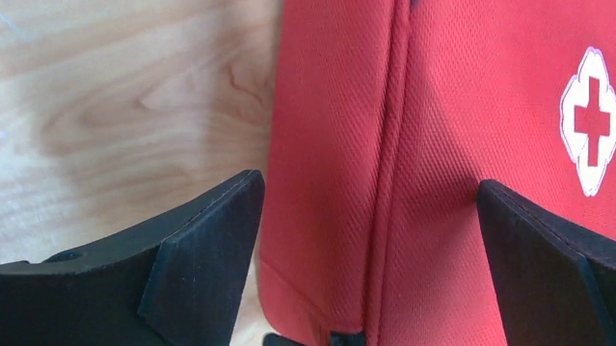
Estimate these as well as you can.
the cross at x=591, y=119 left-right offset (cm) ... right 10
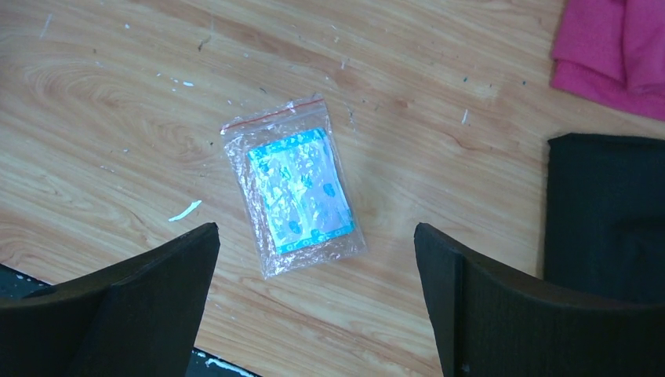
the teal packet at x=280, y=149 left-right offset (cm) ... left 3
